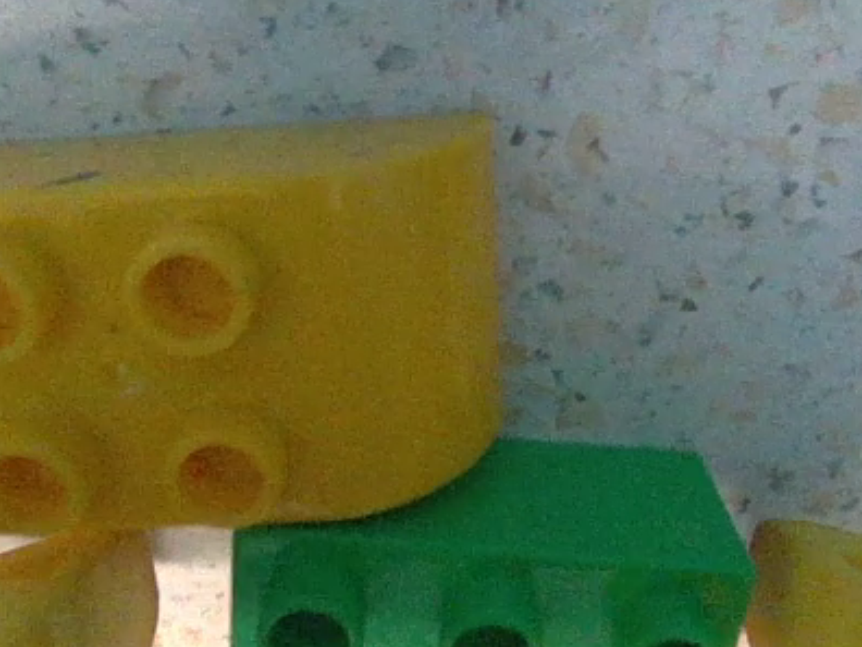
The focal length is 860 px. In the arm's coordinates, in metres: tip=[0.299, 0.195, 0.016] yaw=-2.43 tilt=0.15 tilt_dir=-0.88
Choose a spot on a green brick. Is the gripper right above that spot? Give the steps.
Green brick: at (488, 613)
Going straight down, the gripper lands at: (449, 567)
Gap right in the picture ≈ 0.004 m
Gap up in the picture ≈ 0.009 m (as if seen from straight overhead; perspective puts the point's pixel below the landing spot)
Picture right, in the arm's axes = (cos(yaw), sin(yaw)) = (cos(-2.43), sin(-2.43)) = (-0.757, -0.653)
Picture up, in the arm's axes = (-sin(yaw), cos(yaw)) = (0.653, -0.757)
Move = gap right · picture right + gap up · picture up = 0.004 · (-0.757, -0.653) + 0.009 · (0.653, -0.757) = (0.003, -0.009) m
Target = tip + move = (0.299, 0.195) + (0.003, -0.009) = (0.302, 0.186) m
Length of the move = √(0.003² + (-0.009)²) = 0.009 m
Lined up (within 0.02 m)? 0.009 < 0.02, so yes
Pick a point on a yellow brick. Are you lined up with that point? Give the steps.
Yellow brick: at (175, 351)
Going straight down, the gripper lands at: (449, 567)
Gap right in the picture ≈ -0.021 m
Gap up in the picture ≈ 0.034 m
Picture right, in the arm's axes = (cos(yaw), sin(yaw)) = (cos(-2.43), sin(-2.43)) = (-0.757, -0.653)
Picture up, in the arm's axes = (-sin(yaw), cos(yaw)) = (0.653, -0.757)
Move = gap right · picture right + gap up · picture up = -0.021 · (-0.757, -0.653) + 0.034 · (0.653, -0.757) = (0.038, -0.012) m
Target = tip + move = (0.299, 0.195) + (0.038, -0.012) = (0.337, 0.183) m
Length of the move = √(0.038² + (-0.012)²) = 0.040 m
Lined up (within 0.02 m)? 0.040 ≥ 0.02, so no
